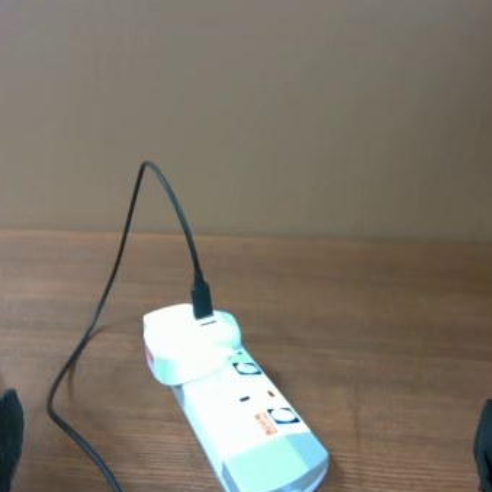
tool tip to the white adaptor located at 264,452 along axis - 13.6 cm
